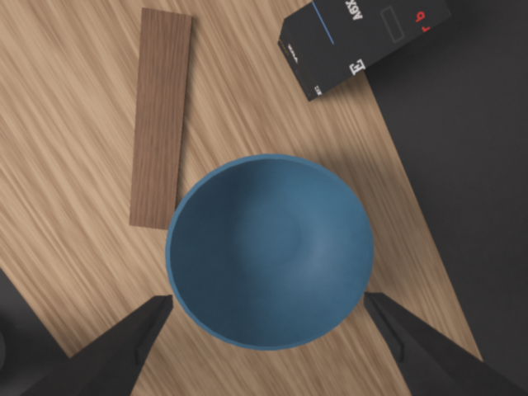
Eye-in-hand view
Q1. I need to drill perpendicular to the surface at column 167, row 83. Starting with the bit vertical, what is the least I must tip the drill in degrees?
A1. 0 degrees

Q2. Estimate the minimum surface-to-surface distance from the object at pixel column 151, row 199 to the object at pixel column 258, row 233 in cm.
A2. 2.3cm

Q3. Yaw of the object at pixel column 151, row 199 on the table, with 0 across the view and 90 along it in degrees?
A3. 82 degrees

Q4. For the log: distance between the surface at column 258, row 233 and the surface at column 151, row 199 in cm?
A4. 8.3cm

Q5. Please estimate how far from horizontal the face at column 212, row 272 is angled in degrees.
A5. 46 degrees

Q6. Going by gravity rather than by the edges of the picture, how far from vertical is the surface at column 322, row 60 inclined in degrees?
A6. 90 degrees

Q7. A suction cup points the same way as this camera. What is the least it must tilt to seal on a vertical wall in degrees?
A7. 78 degrees

